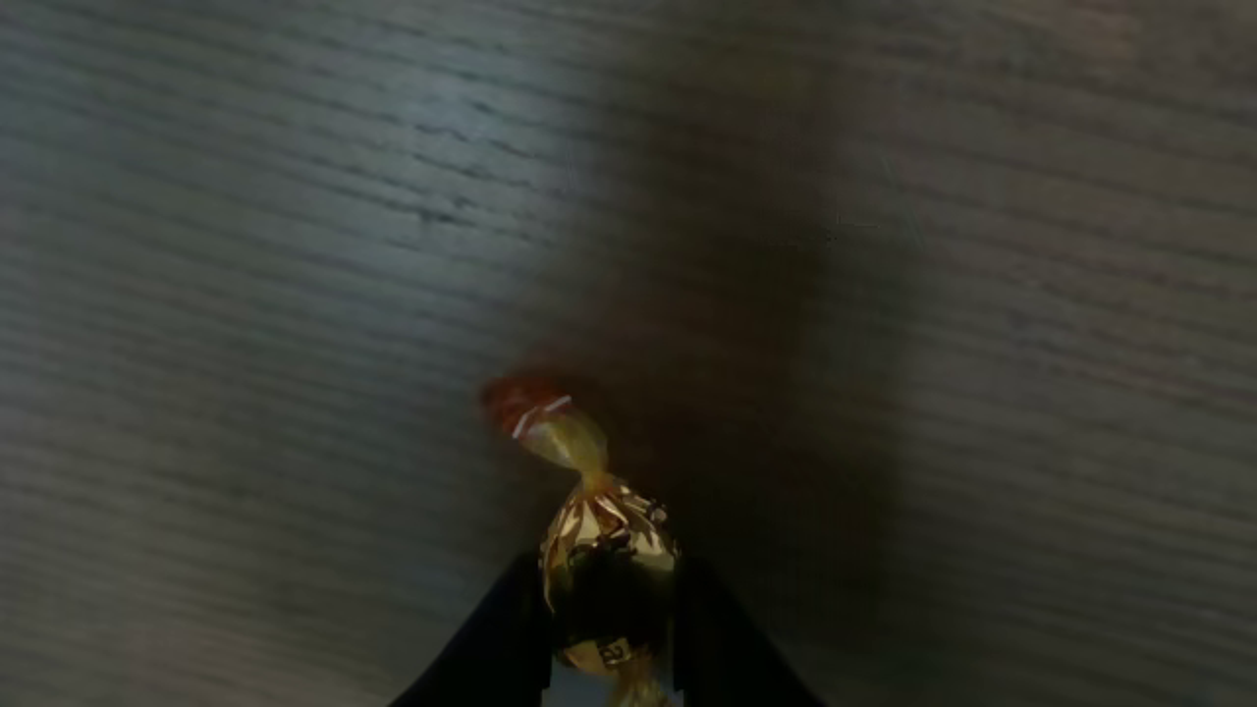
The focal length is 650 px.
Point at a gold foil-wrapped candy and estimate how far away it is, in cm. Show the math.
Pixel: (609, 548)
Opposite edges: (540, 554), (666, 518)
Size in the image = sqrt((666 - 540)^2 + (554 - 518)^2) = 131 px
Physical size: about 1.8 cm
Distance from the camera = focal length * physical size / size in the image = 650 * 1.8 / 131 = 8.9 cm
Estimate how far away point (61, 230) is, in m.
0.087
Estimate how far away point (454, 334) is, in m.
0.088
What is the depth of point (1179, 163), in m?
0.078
